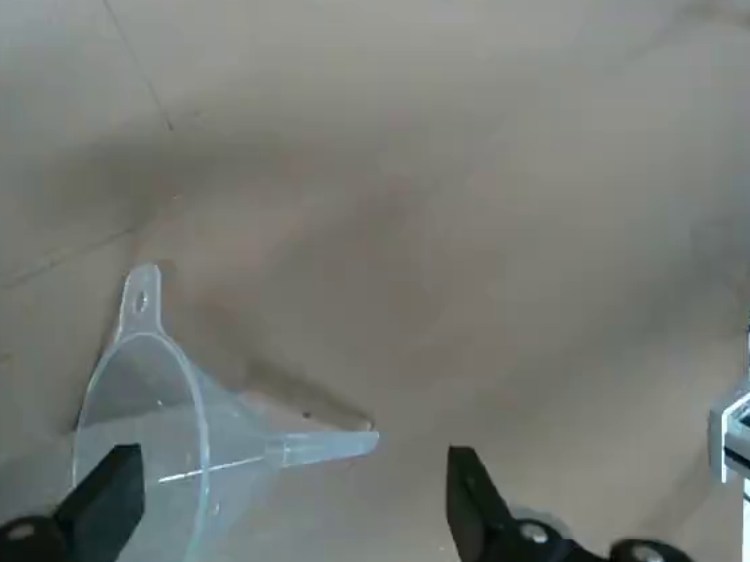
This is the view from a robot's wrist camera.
Projected onto the approach axis, the distance from the fingertips to the funnel located at (209, 449) comes to 2.5 inches.
The side-to-side move that centers the gripper on the funnel located at (209, 449) is 1.7 inches to the left.
